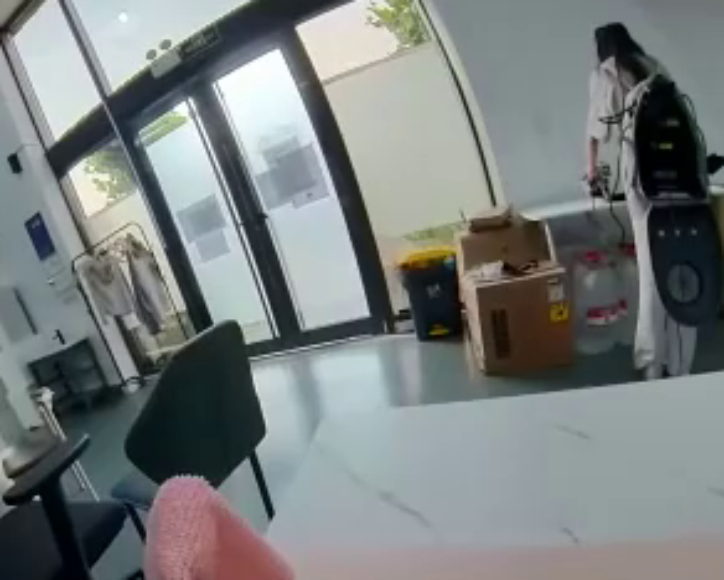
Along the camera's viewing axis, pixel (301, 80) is 2.76 m out.
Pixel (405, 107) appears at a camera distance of 2.77 m.
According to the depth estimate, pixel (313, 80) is 2.75 m from the camera.
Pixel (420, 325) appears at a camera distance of 2.72 m.
